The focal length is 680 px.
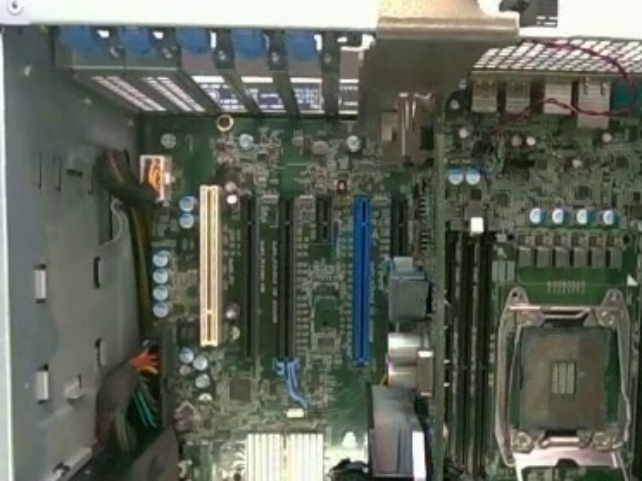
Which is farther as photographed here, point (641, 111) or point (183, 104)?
point (641, 111)

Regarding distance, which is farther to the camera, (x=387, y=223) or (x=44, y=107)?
(x=387, y=223)

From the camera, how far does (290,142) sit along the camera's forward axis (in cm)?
37.7

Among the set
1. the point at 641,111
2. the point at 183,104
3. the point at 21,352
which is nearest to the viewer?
the point at 21,352

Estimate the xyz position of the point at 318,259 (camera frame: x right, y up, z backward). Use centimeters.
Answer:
(-0.1, -1.1, -37.7)

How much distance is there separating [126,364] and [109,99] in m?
0.127

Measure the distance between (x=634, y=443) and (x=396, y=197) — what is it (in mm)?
197

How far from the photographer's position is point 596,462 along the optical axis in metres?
0.363

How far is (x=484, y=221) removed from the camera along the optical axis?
0.364 m

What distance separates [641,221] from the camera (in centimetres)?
37.2

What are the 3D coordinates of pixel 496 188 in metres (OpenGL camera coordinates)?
(0.097, 0.029, -0.374)

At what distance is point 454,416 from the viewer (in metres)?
0.374

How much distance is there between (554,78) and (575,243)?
92 mm

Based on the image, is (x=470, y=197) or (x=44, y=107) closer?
(x=44, y=107)

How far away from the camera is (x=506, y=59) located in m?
0.321

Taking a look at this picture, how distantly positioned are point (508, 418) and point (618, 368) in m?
0.070

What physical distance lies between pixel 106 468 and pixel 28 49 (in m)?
0.168

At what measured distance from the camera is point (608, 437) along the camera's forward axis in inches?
14.60

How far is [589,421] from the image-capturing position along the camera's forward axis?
1.222 feet

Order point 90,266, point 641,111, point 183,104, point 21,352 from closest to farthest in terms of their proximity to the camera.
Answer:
point 21,352 → point 90,266 → point 183,104 → point 641,111

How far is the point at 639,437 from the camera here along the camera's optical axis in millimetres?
371

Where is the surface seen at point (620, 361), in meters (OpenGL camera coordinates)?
(0.170, -0.068, -0.372)

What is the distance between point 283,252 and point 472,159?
11.6 cm
